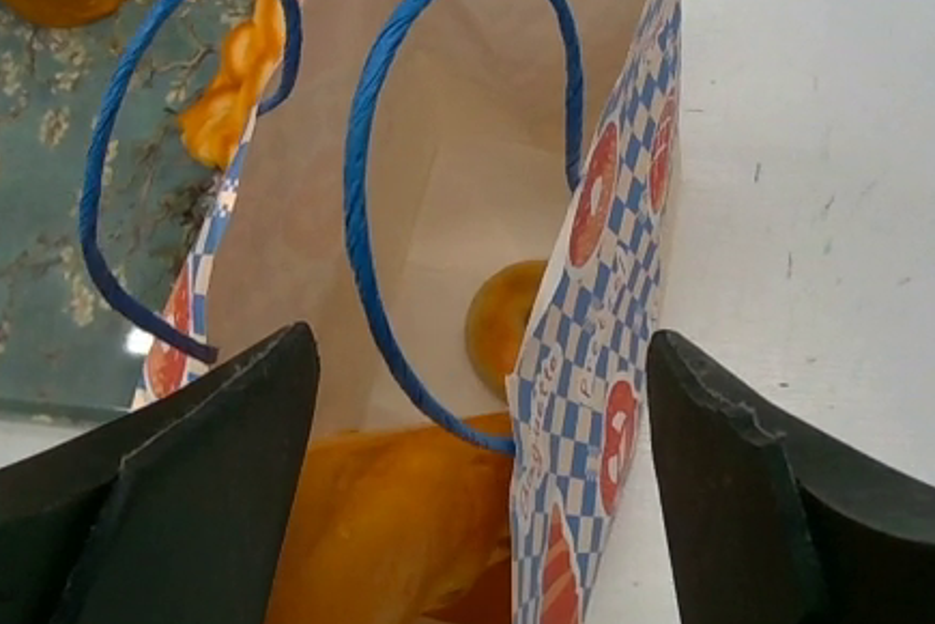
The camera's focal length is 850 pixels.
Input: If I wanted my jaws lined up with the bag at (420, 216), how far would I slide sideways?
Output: It's 5.3 cm left.
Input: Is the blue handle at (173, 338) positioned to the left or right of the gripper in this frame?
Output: Should be left.
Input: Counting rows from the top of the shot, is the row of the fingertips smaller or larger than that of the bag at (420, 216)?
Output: The row number is larger for the fingertips.
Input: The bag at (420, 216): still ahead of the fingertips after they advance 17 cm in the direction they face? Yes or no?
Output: Yes
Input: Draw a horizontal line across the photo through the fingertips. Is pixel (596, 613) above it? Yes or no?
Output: No.
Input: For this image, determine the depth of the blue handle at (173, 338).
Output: The depth is 24.5 cm.
